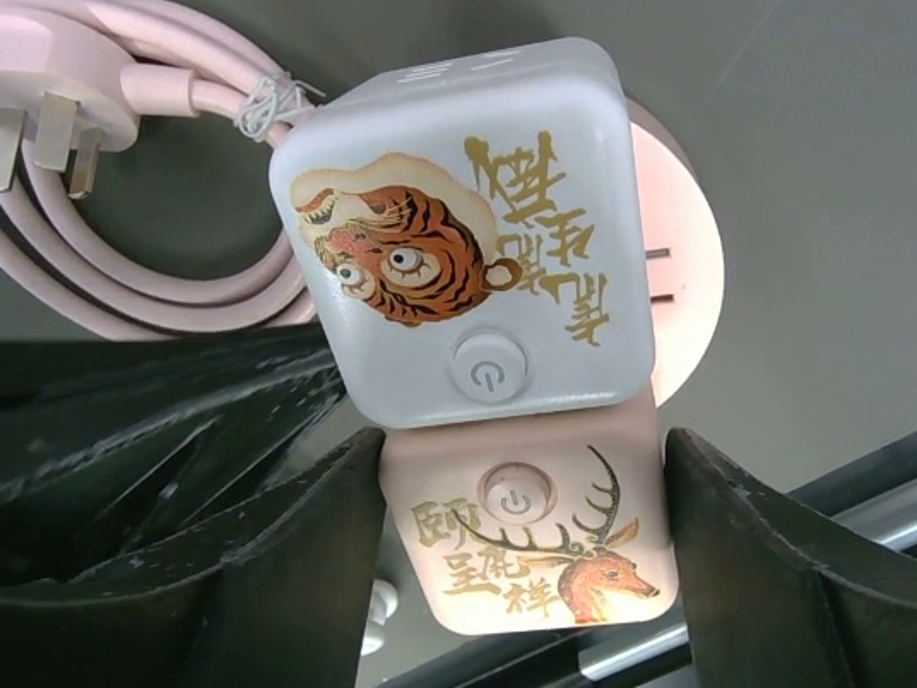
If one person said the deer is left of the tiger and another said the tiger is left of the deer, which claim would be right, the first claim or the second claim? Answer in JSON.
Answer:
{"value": "the second claim"}
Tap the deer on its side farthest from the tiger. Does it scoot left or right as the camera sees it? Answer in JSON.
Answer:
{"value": "left"}
